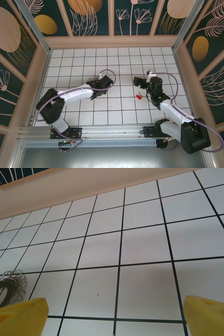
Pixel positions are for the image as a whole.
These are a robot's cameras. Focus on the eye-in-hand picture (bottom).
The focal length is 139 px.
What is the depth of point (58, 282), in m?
0.302
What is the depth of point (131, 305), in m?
0.225
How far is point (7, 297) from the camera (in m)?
0.318
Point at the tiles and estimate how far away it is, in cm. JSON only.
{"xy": [140, 245], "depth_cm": 29.2}
